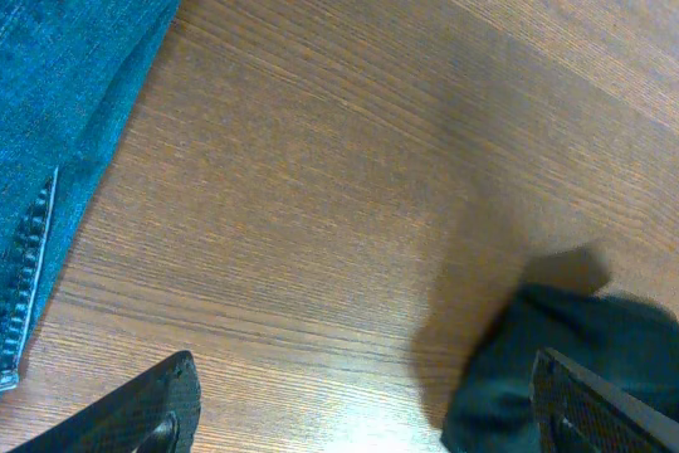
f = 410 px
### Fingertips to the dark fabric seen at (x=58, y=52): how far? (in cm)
20.7 cm

